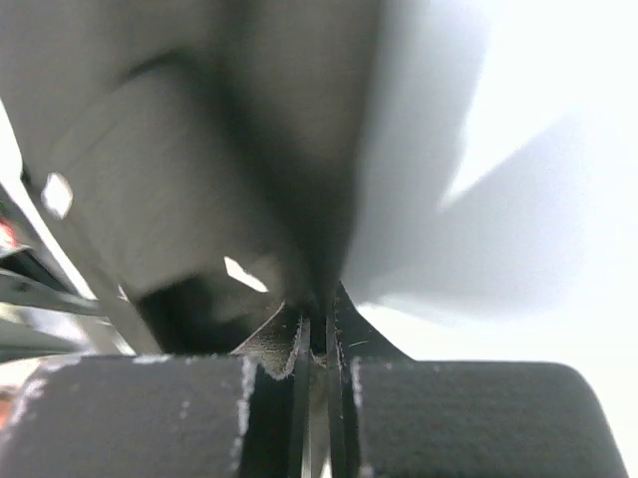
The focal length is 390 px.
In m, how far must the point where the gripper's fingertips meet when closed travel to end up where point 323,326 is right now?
0.05

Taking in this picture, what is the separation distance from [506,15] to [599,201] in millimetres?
52

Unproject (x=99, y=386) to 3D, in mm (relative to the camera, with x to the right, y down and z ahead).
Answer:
(-19, 13, 33)

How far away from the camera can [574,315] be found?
0.370 ft

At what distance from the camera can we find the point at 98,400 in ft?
0.10

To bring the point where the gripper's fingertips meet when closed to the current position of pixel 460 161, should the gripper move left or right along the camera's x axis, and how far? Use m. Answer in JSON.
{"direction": "right", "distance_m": 0.044}

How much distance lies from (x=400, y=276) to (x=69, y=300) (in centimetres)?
28.8

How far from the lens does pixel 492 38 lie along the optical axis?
0.10m

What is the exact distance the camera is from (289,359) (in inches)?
2.94

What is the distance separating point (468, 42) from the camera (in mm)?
102

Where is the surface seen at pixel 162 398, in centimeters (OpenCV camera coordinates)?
(-1.3, 1.4, 3.2)

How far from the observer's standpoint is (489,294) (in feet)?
0.42

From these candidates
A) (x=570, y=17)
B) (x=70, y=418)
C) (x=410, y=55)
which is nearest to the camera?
(x=70, y=418)

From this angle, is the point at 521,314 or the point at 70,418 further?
the point at 521,314

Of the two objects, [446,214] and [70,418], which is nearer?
[70,418]

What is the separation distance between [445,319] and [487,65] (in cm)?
8.6

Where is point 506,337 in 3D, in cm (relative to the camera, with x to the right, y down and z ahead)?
(6.3, 3.5, 13.0)

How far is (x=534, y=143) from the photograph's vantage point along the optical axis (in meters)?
0.10

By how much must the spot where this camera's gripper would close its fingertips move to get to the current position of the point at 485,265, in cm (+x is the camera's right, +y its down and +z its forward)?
(5.5, -0.7, -2.5)

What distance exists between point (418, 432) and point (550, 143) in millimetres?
95

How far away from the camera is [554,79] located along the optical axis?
9.4 cm

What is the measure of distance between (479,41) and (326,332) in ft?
0.28

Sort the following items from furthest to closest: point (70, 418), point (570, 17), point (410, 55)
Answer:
point (410, 55)
point (570, 17)
point (70, 418)

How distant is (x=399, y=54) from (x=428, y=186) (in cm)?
4.2

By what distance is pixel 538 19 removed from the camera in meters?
0.09

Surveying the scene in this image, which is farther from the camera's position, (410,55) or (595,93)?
(410,55)

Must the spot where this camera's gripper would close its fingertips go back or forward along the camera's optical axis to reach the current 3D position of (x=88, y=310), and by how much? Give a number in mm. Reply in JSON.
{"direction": "forward", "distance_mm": 179}
